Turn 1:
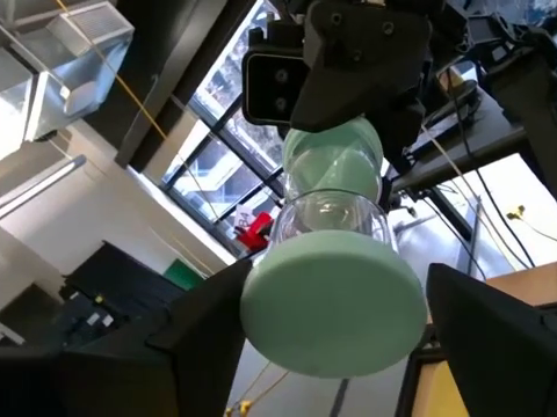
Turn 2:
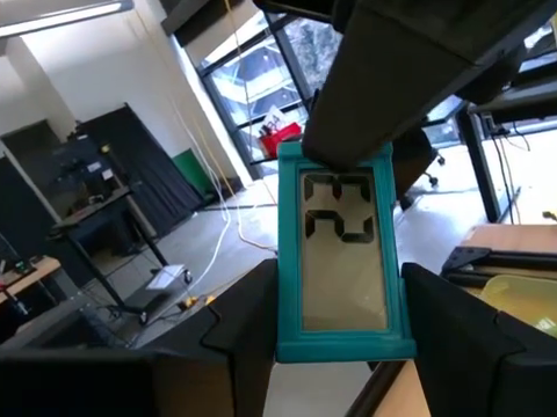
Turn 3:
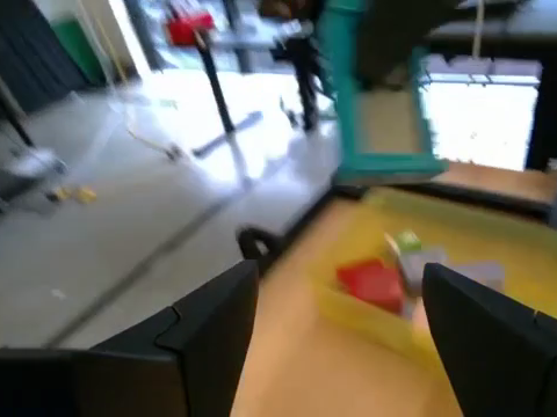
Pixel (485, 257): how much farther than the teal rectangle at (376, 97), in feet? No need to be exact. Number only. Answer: 1
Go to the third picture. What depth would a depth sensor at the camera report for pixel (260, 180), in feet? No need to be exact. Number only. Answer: 8
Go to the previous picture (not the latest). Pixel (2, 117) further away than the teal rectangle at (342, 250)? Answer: yes
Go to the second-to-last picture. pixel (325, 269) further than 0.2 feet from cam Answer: yes
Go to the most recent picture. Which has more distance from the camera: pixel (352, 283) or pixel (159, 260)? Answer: pixel (159, 260)
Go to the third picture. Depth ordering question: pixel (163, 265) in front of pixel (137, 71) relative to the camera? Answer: yes
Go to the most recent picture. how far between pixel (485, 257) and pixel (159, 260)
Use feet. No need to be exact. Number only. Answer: 6
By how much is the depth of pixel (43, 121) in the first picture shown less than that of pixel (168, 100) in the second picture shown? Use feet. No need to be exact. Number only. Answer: 6
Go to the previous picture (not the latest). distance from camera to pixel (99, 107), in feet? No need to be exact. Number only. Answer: 15
